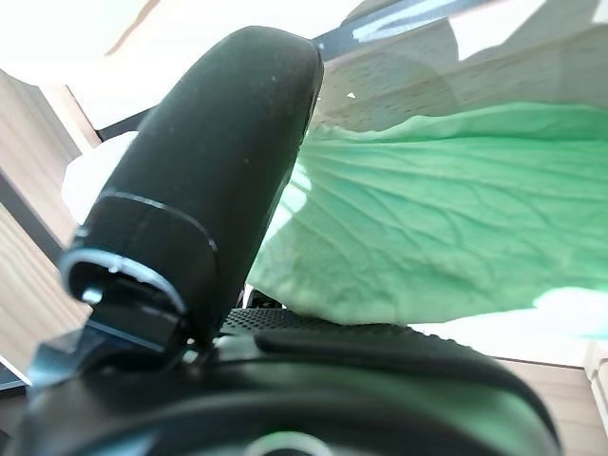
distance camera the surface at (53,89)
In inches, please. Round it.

~8 inches

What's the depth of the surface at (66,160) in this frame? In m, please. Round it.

~0.22 metres

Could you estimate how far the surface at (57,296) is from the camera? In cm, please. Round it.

~22 centimetres

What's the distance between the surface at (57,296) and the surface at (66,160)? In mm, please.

~108 millimetres

